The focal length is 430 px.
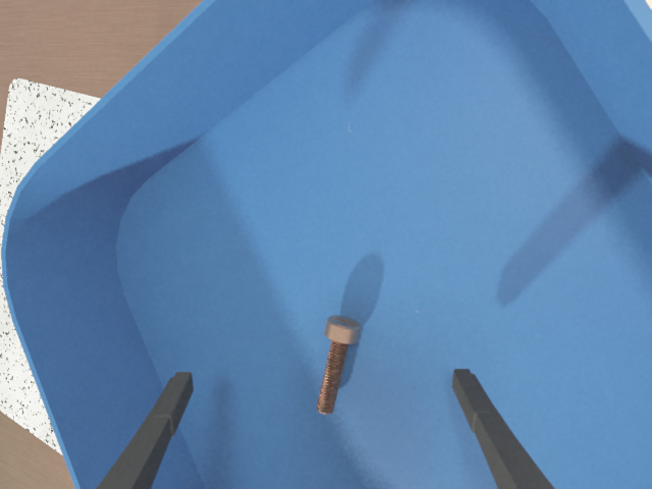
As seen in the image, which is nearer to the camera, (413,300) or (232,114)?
(413,300)

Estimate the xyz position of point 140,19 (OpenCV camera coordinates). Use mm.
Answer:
(-101, -123, 235)

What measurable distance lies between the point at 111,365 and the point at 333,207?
0.459ft

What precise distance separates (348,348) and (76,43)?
0.778ft

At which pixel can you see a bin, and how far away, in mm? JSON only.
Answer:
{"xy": [364, 213], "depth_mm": 187}

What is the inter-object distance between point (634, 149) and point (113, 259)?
249mm

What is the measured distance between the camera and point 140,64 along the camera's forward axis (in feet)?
0.512

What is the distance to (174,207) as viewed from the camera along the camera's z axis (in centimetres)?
22.9

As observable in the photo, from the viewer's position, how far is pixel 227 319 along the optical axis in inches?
8.63

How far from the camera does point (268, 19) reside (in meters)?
0.162

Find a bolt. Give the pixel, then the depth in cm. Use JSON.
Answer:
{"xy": [340, 338], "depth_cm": 17.9}

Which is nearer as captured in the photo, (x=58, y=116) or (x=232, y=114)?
(x=232, y=114)

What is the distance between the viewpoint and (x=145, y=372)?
0.234m

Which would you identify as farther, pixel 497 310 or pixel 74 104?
pixel 74 104

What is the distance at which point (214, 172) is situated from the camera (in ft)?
0.713

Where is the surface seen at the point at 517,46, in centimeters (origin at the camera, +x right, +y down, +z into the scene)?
(7.1, -7.4, 16.0)

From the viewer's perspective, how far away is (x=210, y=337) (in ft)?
0.736

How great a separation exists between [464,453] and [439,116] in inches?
5.40

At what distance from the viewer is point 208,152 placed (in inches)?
8.59
